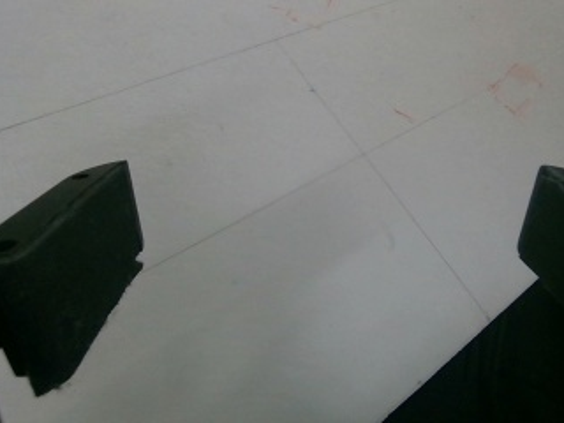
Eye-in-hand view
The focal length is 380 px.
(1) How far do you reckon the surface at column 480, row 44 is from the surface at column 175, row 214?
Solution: 9.5 inches
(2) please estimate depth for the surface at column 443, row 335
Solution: 6.9 inches
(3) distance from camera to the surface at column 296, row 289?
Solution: 6.8 inches
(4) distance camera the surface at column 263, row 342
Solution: 6.3 inches
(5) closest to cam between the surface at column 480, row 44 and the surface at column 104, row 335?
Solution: the surface at column 104, row 335
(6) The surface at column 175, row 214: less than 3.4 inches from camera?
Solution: no
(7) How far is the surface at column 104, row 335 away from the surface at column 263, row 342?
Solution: 2.4 inches
